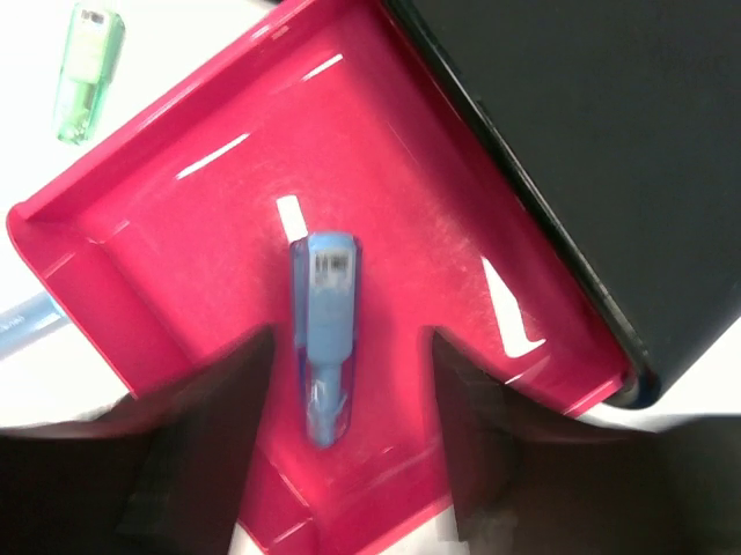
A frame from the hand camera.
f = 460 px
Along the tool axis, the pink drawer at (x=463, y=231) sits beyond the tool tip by 45mm.
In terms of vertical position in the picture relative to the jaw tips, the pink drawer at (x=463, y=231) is further up.
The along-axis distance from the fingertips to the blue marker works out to 16mm.
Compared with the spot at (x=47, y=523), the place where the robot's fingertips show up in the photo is higher.
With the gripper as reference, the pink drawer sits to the right.
